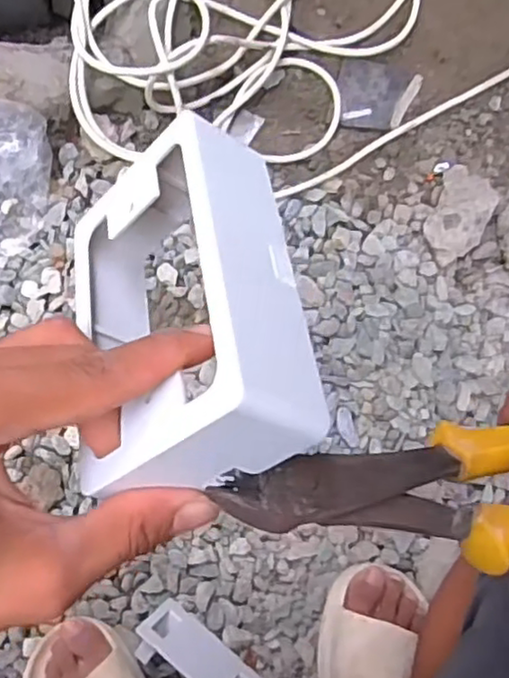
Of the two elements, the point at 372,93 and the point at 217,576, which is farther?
the point at 372,93

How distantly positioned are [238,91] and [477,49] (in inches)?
12.07

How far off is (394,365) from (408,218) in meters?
0.187

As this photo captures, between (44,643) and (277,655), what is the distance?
8.99 inches

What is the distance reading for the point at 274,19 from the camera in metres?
0.826

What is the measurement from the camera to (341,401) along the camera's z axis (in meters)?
0.744

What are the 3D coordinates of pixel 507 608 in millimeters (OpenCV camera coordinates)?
(125, 135, 334)

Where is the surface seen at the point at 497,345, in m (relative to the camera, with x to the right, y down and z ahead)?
(0.277, 0.009, 0.780)

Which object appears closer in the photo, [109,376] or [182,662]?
[109,376]

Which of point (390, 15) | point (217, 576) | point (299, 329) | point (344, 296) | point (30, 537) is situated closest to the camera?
point (30, 537)

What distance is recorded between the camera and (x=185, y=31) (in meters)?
0.810

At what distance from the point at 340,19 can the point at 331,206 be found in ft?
0.833

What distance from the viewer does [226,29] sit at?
0.846m

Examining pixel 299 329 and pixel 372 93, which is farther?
pixel 372 93

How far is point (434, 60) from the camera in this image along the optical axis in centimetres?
86.5

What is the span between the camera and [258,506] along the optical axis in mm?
208

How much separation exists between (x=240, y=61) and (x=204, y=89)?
2.15 inches

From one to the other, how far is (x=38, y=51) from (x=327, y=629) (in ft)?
2.368

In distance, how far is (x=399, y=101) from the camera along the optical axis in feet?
2.804

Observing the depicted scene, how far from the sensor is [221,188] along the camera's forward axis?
0.719ft

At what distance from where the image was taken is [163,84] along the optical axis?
2.494ft

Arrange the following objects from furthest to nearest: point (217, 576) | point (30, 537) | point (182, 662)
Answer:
1. point (217, 576)
2. point (182, 662)
3. point (30, 537)

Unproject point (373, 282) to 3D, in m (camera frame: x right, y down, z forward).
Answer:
(0.139, -0.066, 0.791)
